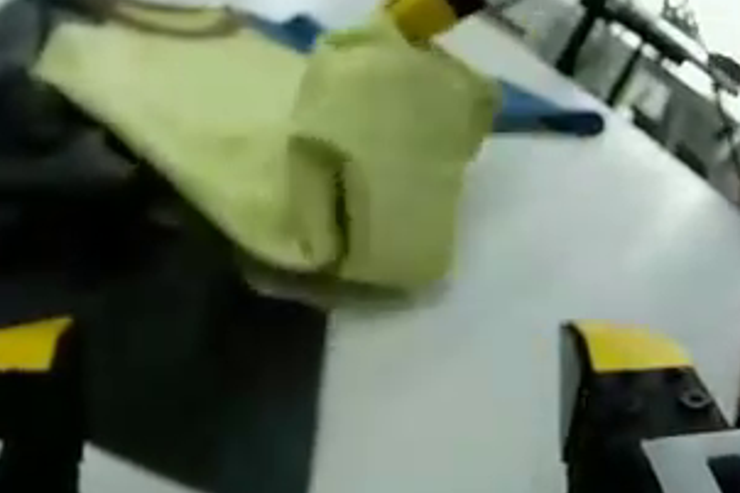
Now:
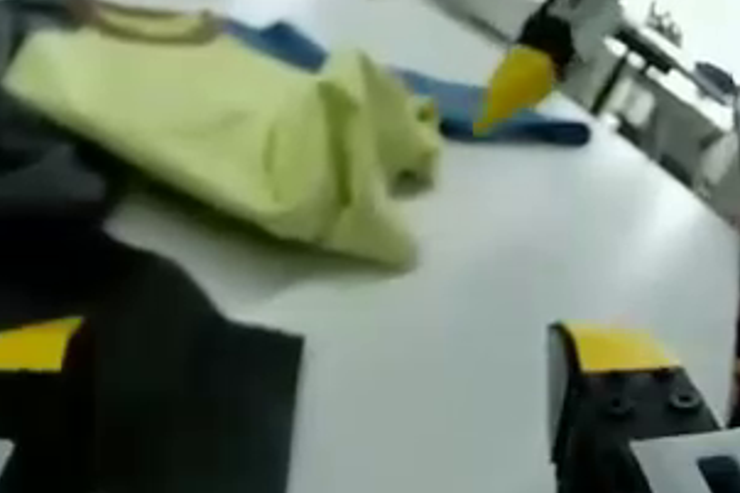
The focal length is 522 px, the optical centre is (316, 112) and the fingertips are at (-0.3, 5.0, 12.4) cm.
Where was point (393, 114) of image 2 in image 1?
[410, 103]
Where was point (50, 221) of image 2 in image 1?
[84, 202]
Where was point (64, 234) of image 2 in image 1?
[97, 213]
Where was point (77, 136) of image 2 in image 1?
[105, 123]
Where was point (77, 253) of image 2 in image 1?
[109, 231]
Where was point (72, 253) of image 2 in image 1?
[104, 231]
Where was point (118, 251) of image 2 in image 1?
[149, 229]
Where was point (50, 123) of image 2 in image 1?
[78, 111]
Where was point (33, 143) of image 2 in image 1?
[63, 129]
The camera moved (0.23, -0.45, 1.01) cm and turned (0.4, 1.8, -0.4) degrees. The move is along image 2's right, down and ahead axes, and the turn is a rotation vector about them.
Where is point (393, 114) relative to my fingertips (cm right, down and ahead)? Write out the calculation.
Same point in image 1: (410, 103)
Lens distortion: small
With the camera's turn undone = (410, 103) rotated by (-0.4, -1.8, 0.4) degrees = (393, 107)
Disparity in y = 107 - 114 = -7 px, too small to triangulate
Depth by eye ≈ 29.9 cm
Right of the camera = (x - centre x) * depth / focal length = (393 - 316) * 29.9 / 522 = 4.4 cm
Down from the camera = (y - centre y) * depth / focal length = (114 - 112) * 29.9 / 522 = 0.1 cm
Offset = (right, down, depth) - fingertips = (4.4, 0.1, 29.9) - (-0.3, 5.0, 12.4) = (4.7, -4.9, 17.5) cm
Between the fingers? no
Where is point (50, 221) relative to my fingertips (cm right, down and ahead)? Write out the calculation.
Same point in image 1: (84, 202)
Lens distortion: too large to triangulate
Depth by eye ≈ 16.5 cm
Right of the camera ≈ -9.5 cm
Down from the camera ≈ 3.9 cm
Offset = (right, down, depth) - fingertips = (-9.5, 3.9, 16.5) - (-0.3, 5.0, 12.4) = (-9.2, -1.1, 4.1) cm
Between the fingers? no
